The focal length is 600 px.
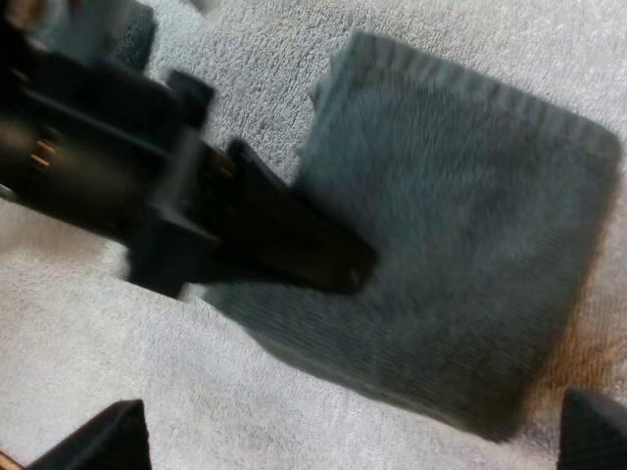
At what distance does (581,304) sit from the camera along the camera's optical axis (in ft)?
0.929

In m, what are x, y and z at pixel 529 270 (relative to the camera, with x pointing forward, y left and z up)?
(0.285, -0.099, -0.013)

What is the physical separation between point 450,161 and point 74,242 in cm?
30.0

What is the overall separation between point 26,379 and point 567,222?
1.349 feet

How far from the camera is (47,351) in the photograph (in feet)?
1.514

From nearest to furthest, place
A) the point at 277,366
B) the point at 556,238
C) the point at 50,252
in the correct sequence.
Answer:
the point at 556,238 → the point at 277,366 → the point at 50,252

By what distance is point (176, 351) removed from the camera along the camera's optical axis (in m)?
0.396

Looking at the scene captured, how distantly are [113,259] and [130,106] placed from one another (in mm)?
250

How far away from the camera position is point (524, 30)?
1.010ft

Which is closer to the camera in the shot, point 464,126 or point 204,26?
point 464,126

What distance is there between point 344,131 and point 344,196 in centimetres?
3.5

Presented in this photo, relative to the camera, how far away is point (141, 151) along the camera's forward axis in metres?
0.203

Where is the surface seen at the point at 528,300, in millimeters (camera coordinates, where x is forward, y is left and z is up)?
(284, -98, -27)

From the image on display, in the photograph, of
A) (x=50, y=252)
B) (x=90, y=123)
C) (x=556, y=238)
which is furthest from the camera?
(x=50, y=252)

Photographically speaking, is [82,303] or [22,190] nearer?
[22,190]

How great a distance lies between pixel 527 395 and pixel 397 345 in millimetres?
66

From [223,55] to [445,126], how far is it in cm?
17.4

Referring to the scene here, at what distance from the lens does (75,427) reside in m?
0.440

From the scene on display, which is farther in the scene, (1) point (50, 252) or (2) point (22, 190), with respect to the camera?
(1) point (50, 252)

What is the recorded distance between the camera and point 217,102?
0.395 metres

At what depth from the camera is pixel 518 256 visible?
0.939ft

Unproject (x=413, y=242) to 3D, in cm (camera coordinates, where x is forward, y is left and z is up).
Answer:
(29.8, -4.6, 0.1)

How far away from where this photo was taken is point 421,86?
303 mm
